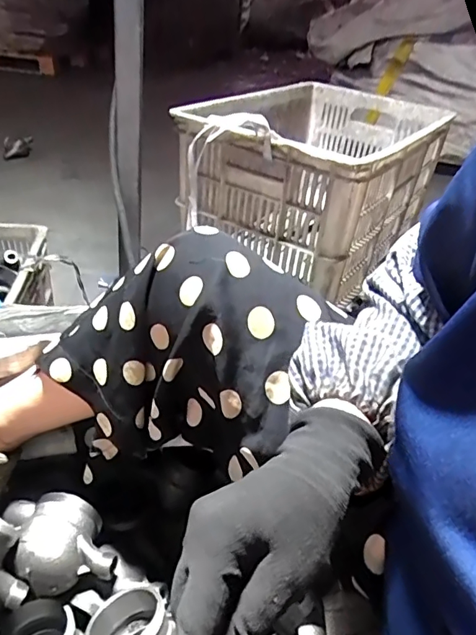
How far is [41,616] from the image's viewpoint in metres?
0.522

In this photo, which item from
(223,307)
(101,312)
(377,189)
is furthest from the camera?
(377,189)

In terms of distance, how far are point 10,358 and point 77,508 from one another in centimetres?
18.8

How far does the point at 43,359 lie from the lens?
50.9cm

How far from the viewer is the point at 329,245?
663mm

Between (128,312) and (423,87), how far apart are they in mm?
2270

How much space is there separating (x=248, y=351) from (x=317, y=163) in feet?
1.107

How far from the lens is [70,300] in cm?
127.9

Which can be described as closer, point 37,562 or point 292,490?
point 292,490

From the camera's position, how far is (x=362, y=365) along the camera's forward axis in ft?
1.029

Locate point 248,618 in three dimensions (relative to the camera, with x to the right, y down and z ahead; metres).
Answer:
(0.005, 0.146, 0.230)

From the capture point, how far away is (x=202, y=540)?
237mm

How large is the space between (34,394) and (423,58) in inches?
94.26

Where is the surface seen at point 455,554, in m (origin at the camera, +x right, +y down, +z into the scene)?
(0.099, 0.107, 0.216)

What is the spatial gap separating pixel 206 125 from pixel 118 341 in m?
0.370

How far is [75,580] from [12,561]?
0.068 metres

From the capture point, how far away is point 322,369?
32.5 cm

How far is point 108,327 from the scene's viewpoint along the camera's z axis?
1.555 ft

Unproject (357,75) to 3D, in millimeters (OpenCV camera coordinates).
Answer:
(603, -1220, 2403)

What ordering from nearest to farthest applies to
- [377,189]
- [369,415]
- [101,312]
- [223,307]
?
[369,415]
[223,307]
[101,312]
[377,189]

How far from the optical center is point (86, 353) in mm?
486

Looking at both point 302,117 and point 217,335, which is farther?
point 302,117

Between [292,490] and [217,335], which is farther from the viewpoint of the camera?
[217,335]
